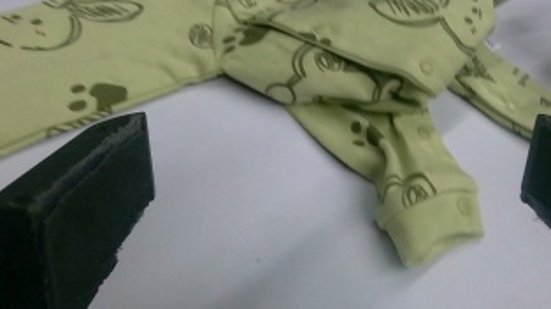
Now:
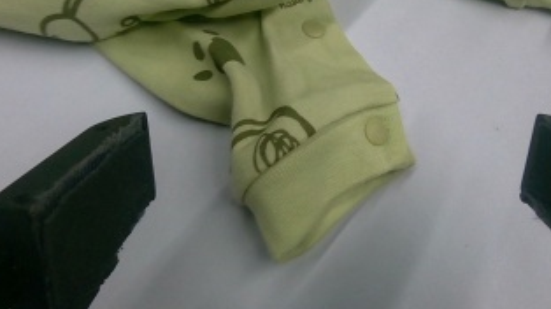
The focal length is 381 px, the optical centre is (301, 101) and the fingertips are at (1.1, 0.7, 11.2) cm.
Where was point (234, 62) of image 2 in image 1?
[385, 140]
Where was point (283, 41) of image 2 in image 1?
[409, 135]
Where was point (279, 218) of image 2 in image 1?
[413, 237]
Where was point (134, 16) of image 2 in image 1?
[321, 96]
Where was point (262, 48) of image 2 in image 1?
[396, 136]
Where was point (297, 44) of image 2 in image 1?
[416, 139]
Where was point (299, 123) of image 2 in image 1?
[429, 185]
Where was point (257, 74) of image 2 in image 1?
[394, 151]
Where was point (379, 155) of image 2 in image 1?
[465, 221]
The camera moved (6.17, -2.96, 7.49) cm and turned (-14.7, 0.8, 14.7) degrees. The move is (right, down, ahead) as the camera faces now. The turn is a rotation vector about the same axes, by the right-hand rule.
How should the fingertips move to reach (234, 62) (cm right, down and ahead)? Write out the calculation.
Match in image 1: (385, 140)
Lens distortion: small
Without the rotation = (385, 140) rotated by (14.7, -0.8, -14.7) degrees = (375, 20)
Parallax in x = 375 - 234 = 141 px
Pixels from centre = 375 - 301 = 74 px
Depth = (focal length * move right - pixels from centre * move ahead) / parallax = (381 * 6.17 - 74 * 7.49) / 141 = (2350.77 - 554.26) / 141 = 1796.51 / 141 = 12.7 cm
Right of the camera = (x - centre x) * depth / focal length = (234 - 301) * 12.7 / 381 = -2.2 cm
Down from the camera = (y - centre y) * depth / focal length = (62 - 101) * 12.7 / 381 = -1.3 cm
From the fingertips = (right, down, depth) - fingertips = (-2.2, -1.3, 12.7) - (1.1, 0.7, 11.2) = (-3.3, -2.0, 1.5) cm
Would closing now pinch that exact spot? no
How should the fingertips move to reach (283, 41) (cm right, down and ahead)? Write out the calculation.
Match in image 1: (409, 135)
Lens distortion: small
Without the rotation = (409, 135) rotated by (14.7, -0.8, -14.7) degrees = (398, 9)
Parallax in x = 398 - 283 = 115 px
Pixels from centre = 398 - 301 = 97 px
Depth = (focal length * move right - pixels from centre * move ahead) / parallax = (381 * 6.17 - 97 * 7.49) / 115 = (2350.77 - 726.53) / 115 = 1624.24 / 115 = 14.1 cm
Right of the camera = (x - centre x) * depth / focal length = (283 - 301) * 14.1 / 381 = -0.7 cm
Down from the camera = (y - centre y) * depth / focal length = (41 - 101) * 14.1 / 381 = -2.2 cm
From the fingertips = (right, down, depth) - fingertips = (-0.7, -2.2, 14.1) - (1.1, 0.7, 11.2) = (-1.8, -2.9, 2.9) cm
Would closing now pinch that exact spot? no
